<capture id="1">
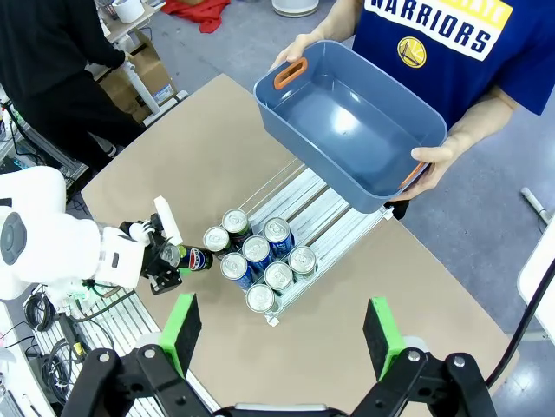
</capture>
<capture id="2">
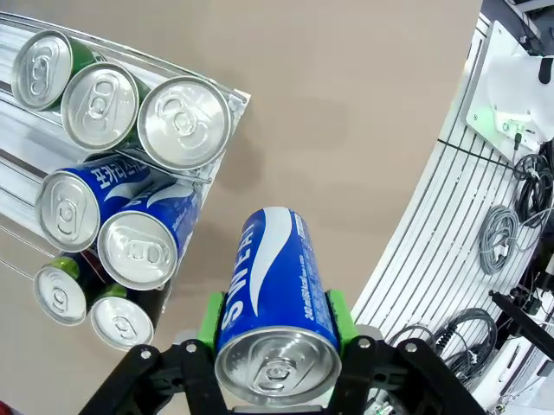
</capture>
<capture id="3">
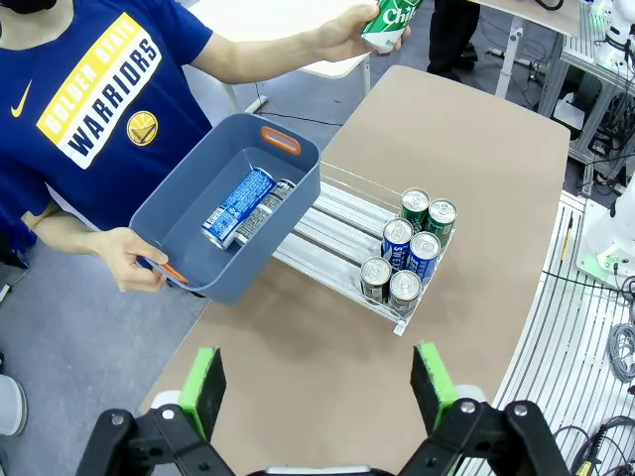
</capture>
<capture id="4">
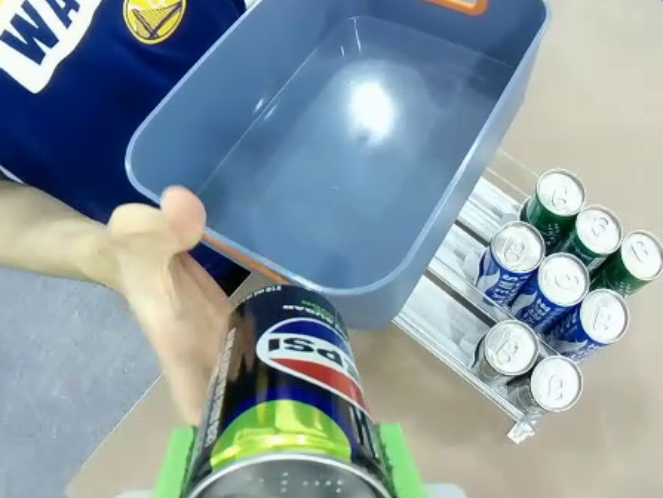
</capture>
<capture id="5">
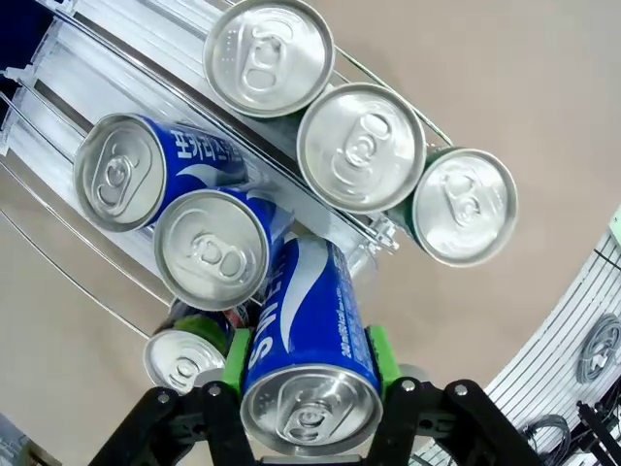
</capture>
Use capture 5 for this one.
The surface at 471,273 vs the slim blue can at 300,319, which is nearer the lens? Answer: slim blue can at 300,319
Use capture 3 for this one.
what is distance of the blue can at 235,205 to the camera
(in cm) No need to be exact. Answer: 58
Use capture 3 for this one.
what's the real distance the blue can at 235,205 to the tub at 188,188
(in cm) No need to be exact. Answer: 10
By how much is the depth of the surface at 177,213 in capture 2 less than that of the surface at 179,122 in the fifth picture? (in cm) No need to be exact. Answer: 5
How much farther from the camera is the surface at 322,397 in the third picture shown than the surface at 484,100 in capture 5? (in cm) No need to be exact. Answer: 36
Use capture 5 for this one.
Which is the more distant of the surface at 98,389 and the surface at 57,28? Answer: surface at 98,389
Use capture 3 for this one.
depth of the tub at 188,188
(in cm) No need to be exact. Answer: 60
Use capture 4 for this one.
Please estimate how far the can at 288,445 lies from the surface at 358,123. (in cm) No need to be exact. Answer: 39
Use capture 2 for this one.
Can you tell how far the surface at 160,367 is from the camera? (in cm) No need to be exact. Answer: 9
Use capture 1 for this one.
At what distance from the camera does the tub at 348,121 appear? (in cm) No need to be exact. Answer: 56
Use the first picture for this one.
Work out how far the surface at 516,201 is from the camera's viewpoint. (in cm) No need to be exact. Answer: 149
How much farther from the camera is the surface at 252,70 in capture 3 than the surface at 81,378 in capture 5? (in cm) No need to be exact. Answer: 35
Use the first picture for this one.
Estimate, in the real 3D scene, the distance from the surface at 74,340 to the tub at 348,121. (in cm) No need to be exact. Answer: 98
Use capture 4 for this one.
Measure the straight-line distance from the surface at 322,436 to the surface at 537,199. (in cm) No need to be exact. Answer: 46
